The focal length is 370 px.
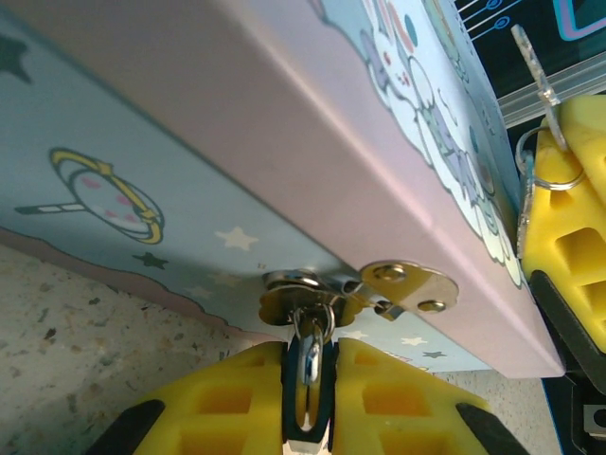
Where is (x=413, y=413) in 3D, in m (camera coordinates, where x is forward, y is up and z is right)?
(0.070, -0.036, 0.021)

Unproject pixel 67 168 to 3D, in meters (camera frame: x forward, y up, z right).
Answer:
(0.048, 0.008, -0.031)

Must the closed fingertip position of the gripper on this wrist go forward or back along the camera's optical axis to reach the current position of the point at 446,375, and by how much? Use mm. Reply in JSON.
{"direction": "forward", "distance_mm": 133}

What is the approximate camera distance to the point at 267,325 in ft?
0.314

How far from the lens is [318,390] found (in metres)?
0.070

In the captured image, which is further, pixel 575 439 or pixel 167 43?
pixel 575 439

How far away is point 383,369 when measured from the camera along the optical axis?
0.075m

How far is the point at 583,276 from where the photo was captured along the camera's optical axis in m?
0.086

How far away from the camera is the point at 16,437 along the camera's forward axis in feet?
0.216

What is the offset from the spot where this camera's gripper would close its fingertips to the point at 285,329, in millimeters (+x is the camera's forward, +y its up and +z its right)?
(4, 7, -6)

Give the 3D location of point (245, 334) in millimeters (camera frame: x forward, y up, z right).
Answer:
(105, -31, -16)

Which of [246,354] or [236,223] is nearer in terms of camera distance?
[236,223]

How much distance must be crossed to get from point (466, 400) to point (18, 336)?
0.275ft

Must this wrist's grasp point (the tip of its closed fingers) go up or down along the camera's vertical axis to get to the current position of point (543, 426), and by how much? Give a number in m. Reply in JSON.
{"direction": "down", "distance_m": 0.180}

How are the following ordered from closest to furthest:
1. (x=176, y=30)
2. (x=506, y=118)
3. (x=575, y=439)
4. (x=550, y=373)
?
(x=176, y=30) → (x=550, y=373) → (x=575, y=439) → (x=506, y=118)

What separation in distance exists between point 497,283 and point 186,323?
0.247 feet

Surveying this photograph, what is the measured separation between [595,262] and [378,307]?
0.184 feet

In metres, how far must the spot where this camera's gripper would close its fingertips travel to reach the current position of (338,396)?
0.026

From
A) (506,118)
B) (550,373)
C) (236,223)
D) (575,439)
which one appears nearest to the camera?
(236,223)

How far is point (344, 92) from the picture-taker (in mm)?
38

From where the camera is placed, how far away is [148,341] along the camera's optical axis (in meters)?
0.089

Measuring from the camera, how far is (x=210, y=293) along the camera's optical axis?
3.17 inches

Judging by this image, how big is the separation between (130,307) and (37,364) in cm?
2.1

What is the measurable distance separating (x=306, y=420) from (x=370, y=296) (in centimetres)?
2.7

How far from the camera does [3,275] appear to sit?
70 millimetres

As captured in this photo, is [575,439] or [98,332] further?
[575,439]
